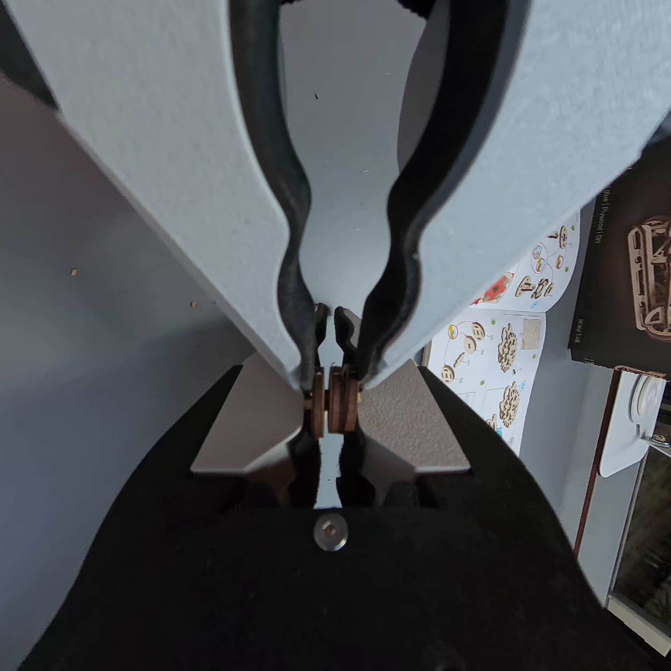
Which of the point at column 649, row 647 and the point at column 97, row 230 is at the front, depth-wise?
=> the point at column 97, row 230
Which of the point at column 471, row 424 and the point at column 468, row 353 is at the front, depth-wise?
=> the point at column 471, row 424
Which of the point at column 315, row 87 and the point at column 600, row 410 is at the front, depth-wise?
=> the point at column 315, row 87
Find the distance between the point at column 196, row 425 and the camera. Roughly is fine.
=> 0.07 m
